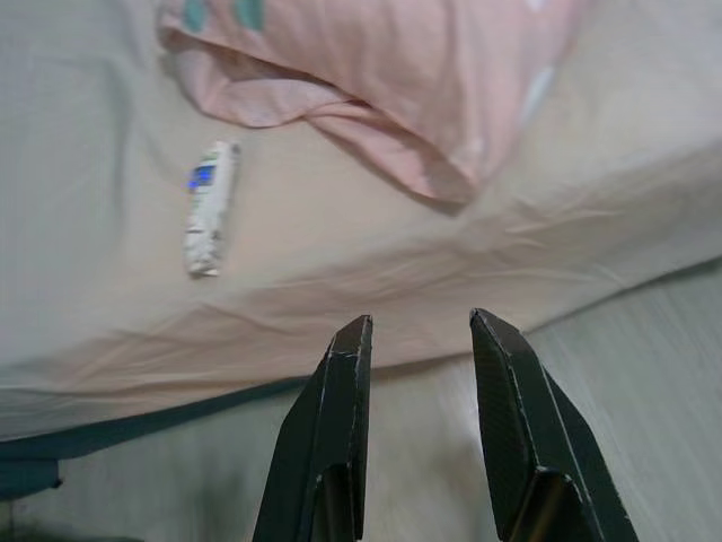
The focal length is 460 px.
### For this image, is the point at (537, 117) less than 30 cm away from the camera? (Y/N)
N

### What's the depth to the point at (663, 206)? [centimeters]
approx. 47.4 cm

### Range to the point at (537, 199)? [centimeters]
approx. 43.5 cm

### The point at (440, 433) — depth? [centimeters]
approx. 71.9 cm

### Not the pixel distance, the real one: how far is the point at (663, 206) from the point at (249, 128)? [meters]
approx. 0.428 m

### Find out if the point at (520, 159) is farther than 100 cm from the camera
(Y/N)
N

